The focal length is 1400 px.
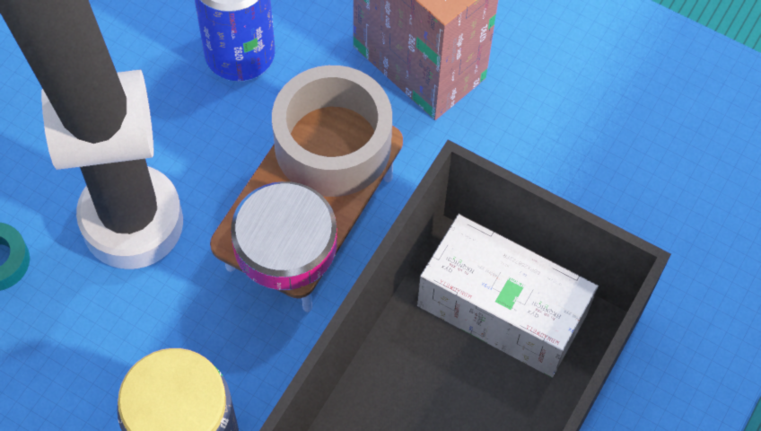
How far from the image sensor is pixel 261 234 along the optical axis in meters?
1.119

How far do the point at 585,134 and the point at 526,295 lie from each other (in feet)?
0.698

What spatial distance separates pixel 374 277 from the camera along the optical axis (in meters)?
1.095

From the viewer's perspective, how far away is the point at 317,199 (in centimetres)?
113.4

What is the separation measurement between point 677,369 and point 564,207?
0.184m

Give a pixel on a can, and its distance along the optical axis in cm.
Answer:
(284, 235), 111.9 cm

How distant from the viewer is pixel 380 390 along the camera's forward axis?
1163 mm

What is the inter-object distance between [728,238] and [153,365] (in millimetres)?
517

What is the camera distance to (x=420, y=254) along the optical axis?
3.996 ft

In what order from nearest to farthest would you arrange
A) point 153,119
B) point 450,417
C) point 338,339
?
point 338,339 → point 450,417 → point 153,119

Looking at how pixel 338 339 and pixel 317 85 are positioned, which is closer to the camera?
pixel 338 339

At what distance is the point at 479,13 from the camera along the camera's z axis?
117.9 centimetres

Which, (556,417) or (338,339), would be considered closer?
(338,339)

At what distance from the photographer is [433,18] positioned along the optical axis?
1.148 meters

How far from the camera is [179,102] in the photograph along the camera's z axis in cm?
128.5

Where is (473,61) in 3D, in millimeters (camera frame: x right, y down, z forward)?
(83, -137, 1246)

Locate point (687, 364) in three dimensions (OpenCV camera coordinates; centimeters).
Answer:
(25.9, 12.5, 118.1)

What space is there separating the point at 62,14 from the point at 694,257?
635 millimetres
